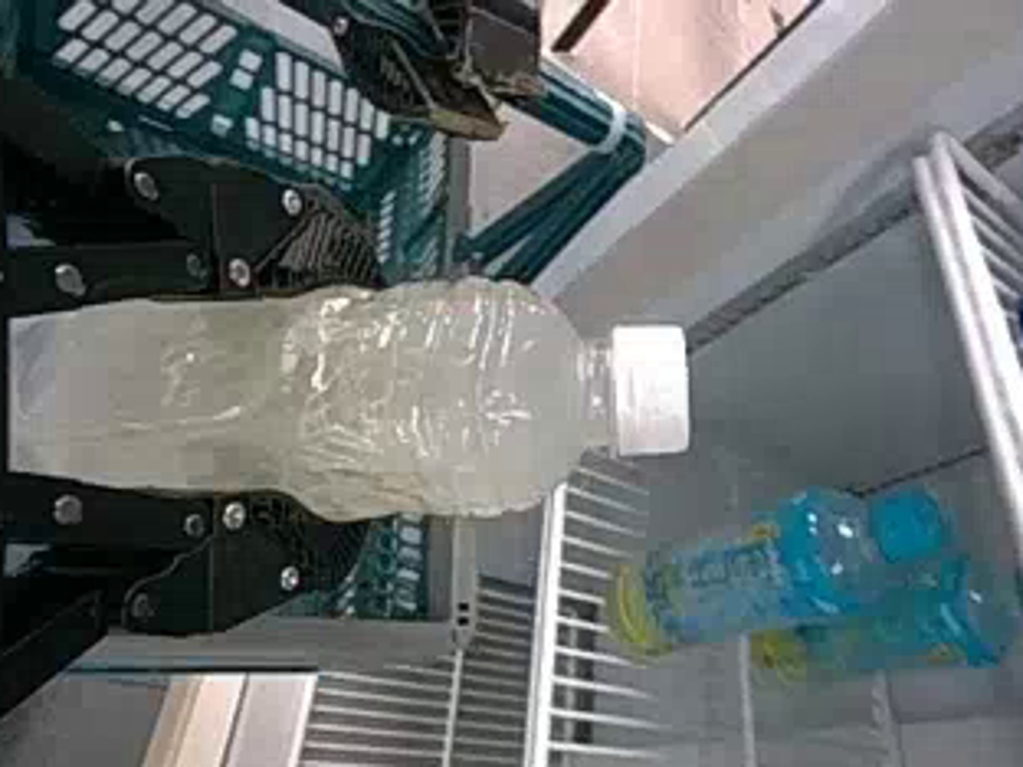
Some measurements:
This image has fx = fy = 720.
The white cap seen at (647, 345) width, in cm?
Roughly 1.7 centimeters.

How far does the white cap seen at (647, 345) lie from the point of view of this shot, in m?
0.163 meters from the camera.

